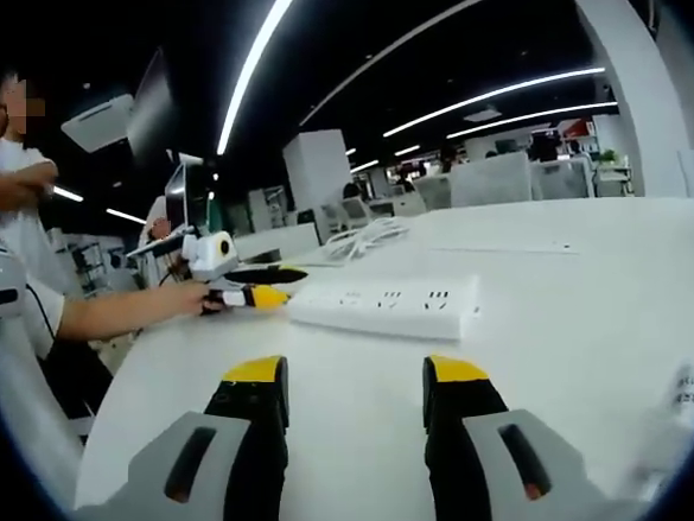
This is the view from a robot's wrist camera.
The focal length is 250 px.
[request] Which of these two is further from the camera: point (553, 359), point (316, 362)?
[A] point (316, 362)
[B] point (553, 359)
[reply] A
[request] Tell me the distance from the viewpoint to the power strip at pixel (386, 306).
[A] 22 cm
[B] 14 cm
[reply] A
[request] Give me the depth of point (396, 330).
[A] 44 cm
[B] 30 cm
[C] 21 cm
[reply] C
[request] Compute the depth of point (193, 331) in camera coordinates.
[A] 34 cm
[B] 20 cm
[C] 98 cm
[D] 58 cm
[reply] A
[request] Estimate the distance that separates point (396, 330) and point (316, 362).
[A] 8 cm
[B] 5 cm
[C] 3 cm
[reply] A
